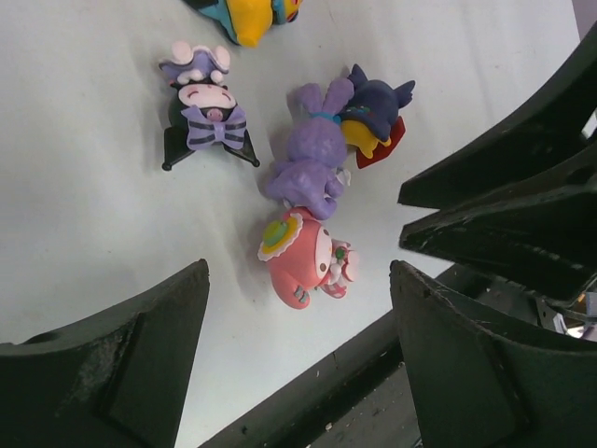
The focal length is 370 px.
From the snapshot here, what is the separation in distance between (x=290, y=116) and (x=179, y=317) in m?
0.162

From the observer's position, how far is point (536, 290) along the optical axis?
0.168 meters

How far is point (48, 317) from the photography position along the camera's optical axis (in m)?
0.159

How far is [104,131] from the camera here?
0.580 ft

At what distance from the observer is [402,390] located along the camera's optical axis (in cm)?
27.7

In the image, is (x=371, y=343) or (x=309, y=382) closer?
(x=309, y=382)

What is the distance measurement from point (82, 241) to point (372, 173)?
19.6 cm

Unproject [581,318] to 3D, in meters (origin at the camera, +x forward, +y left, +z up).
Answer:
(0.442, -0.343, -0.112)

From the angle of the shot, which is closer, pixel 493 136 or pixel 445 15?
pixel 493 136

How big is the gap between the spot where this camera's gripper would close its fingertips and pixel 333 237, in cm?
10.6

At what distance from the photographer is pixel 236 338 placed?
20.8cm

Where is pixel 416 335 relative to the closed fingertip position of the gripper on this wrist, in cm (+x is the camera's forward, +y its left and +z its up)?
(-3.5, -3.8, -1.7)

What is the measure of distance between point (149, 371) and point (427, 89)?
0.319 m

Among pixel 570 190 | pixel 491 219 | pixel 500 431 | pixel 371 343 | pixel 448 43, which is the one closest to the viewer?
pixel 500 431

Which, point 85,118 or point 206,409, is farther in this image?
point 206,409

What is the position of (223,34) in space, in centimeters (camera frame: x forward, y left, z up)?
(21.6, 4.7, 11.5)

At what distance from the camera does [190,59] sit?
17.5cm

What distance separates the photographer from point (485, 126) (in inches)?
14.79

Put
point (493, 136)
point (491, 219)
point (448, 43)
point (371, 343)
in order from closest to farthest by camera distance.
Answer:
point (491, 219) < point (493, 136) < point (371, 343) < point (448, 43)

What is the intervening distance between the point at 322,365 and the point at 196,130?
0.580 ft

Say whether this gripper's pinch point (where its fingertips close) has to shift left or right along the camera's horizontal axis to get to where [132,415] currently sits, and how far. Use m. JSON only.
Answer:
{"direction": "left", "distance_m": 0.038}

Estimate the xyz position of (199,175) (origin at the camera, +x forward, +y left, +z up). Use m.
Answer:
(0.202, 0.057, 0.029)

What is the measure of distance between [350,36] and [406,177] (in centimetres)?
11.7

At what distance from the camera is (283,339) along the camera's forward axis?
8.84 inches

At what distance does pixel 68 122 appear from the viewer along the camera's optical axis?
169 mm

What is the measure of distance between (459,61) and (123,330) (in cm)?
38.5

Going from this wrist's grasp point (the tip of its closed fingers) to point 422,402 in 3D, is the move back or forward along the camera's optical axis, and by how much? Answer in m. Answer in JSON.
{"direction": "back", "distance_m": 0.038}
